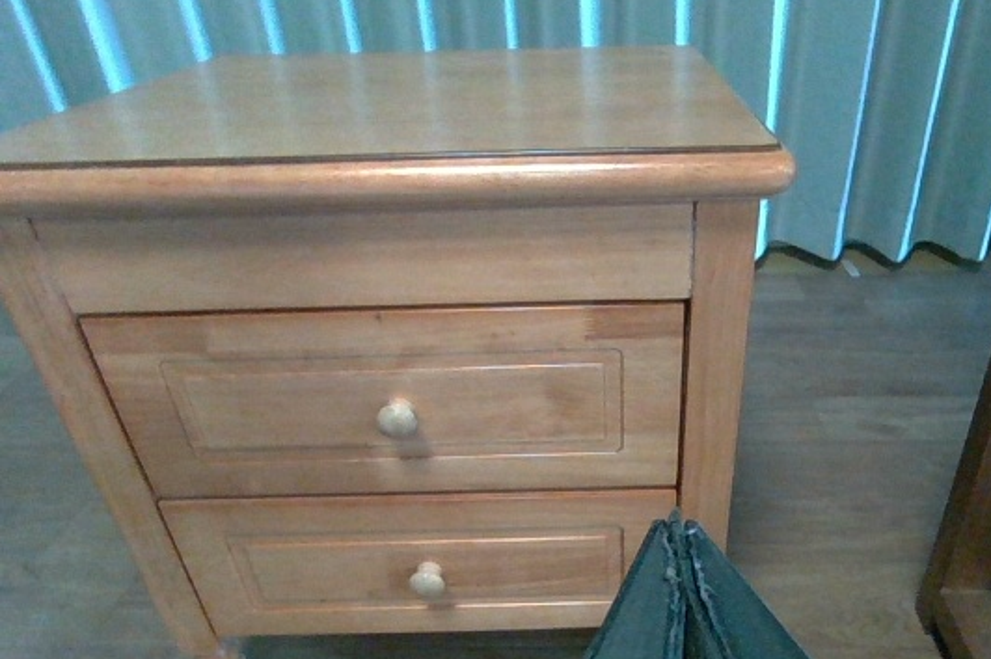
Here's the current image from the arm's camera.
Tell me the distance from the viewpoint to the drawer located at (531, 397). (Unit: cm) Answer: 49.0 centimeters.
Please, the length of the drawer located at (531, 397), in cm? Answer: Around 36.9 centimeters, longest side.
